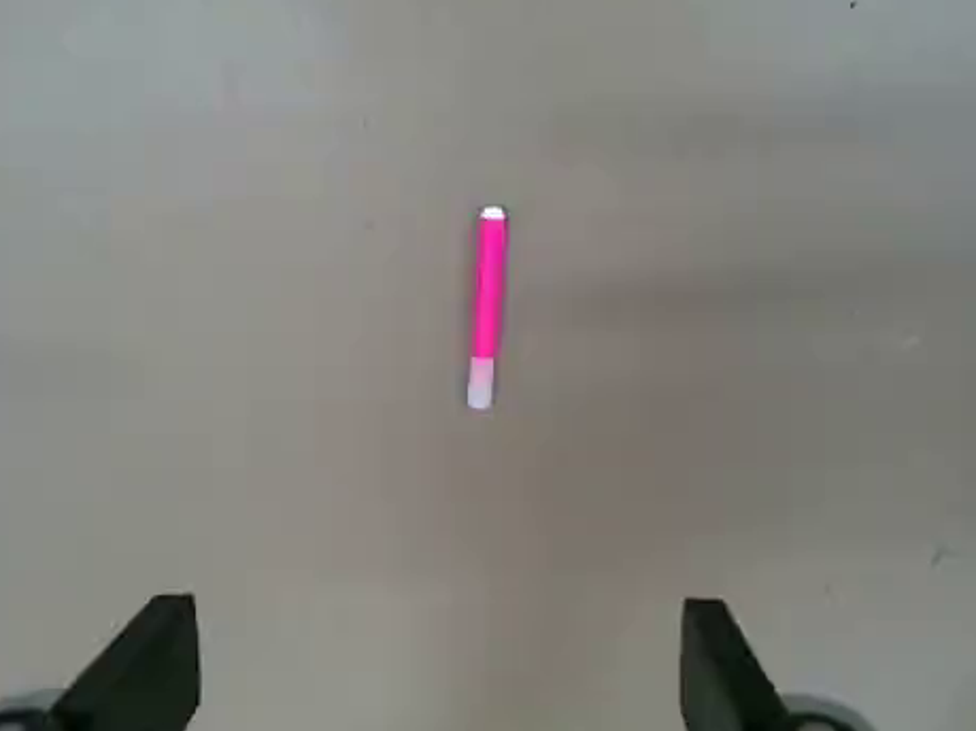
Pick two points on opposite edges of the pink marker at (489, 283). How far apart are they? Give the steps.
Physical size ≈ 13.4 cm
Opposite edges: (481, 409), (494, 208)
Apparent size = √((494 - 481)² + (409 - 208)²) = 201 px
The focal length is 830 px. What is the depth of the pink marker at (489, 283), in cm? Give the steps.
Distance from the camera = focal length × physical size / apparent size = 830 × 13.4 / 201 = 55.3 cm
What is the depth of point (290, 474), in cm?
57.4
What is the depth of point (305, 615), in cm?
60.9
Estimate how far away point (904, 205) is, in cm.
52.9
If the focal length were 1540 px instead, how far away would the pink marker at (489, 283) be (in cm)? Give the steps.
Distance from the camera = focal length × physical size / apparent size = 1540 × 13.4 / 201 = 102.7 cm
